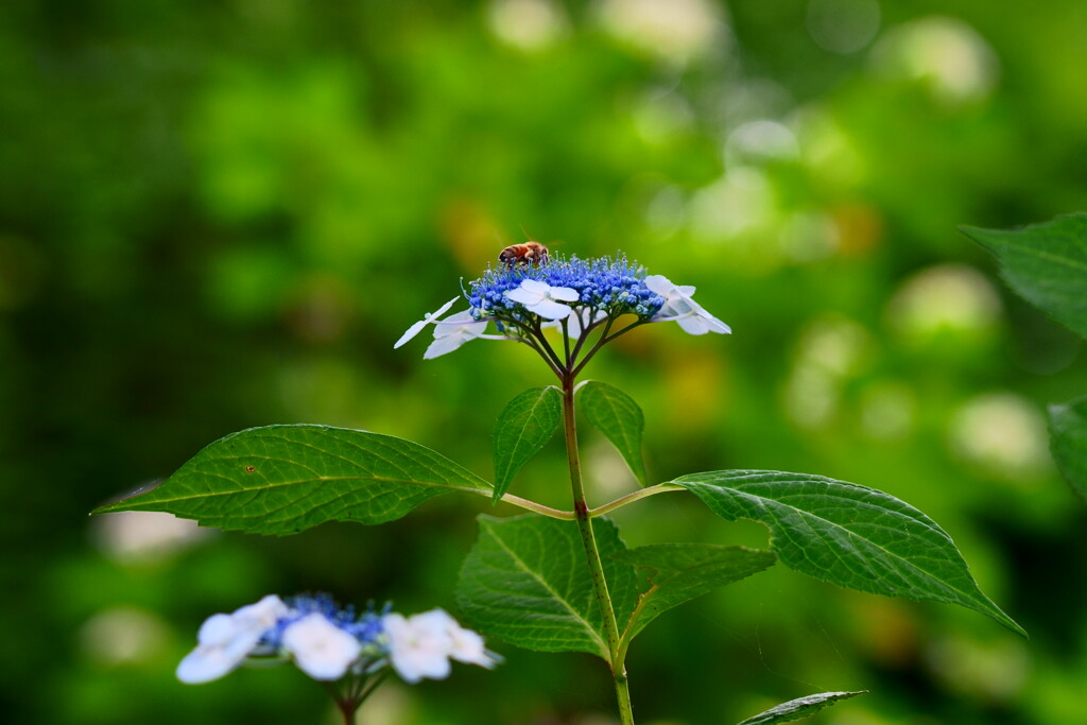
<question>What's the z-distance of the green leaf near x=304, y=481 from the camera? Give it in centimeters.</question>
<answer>35.5cm</answer>
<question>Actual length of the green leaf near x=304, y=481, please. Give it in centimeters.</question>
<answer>9.4cm</answer>
